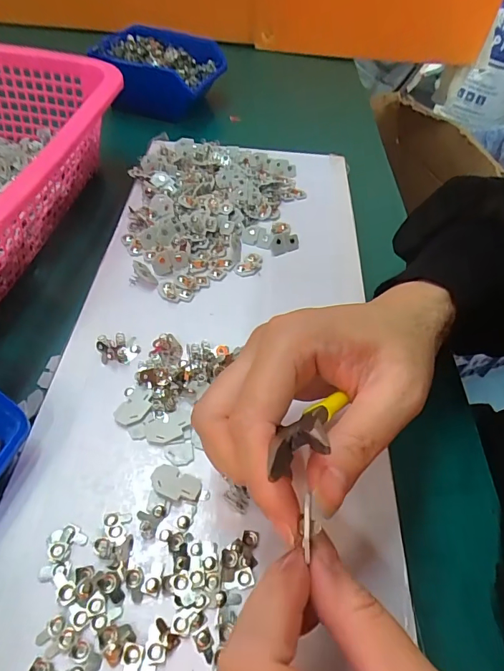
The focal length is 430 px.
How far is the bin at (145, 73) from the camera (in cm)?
54.1
